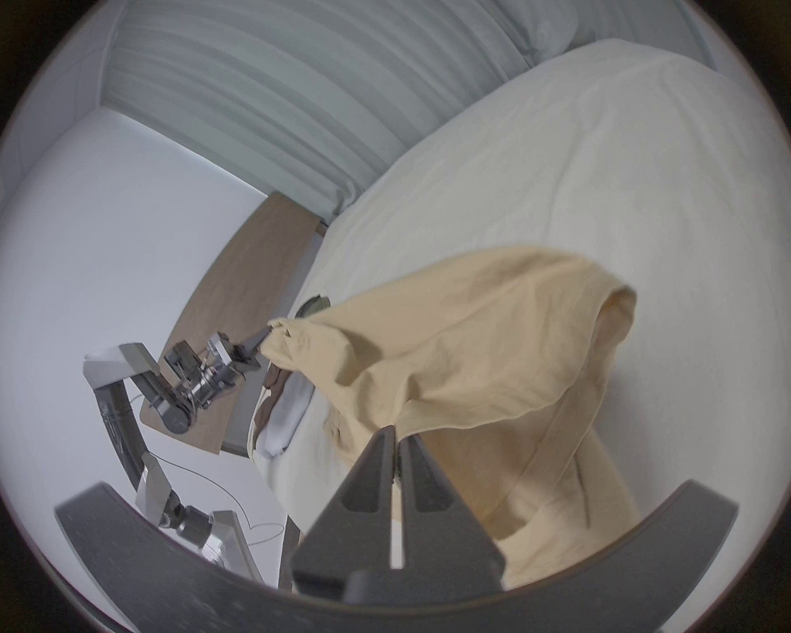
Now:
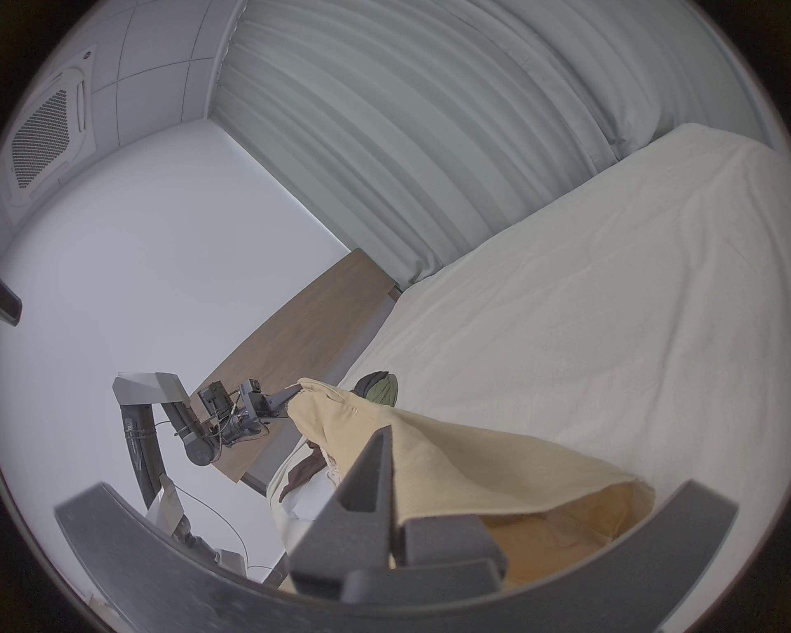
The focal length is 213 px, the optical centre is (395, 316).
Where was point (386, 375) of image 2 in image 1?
[318, 298]
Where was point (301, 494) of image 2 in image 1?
[269, 433]
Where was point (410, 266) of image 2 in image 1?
[331, 198]
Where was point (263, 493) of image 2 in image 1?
[245, 454]
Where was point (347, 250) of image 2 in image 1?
[264, 195]
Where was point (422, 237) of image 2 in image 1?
[338, 165]
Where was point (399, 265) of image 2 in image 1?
[320, 199]
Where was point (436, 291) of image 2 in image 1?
[358, 214]
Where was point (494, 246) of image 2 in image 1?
[409, 159]
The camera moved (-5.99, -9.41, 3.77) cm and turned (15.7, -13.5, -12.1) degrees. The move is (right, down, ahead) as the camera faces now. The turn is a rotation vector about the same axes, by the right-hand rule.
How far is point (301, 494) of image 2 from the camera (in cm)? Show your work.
Same point in image 1: (269, 433)
Lens distortion: too large to triangulate
Estimated depth ≈ 42.8 cm
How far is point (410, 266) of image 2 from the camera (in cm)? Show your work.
Same point in image 1: (331, 198)
Lens distortion: too large to triangulate
Estimated depth ≈ 139.8 cm
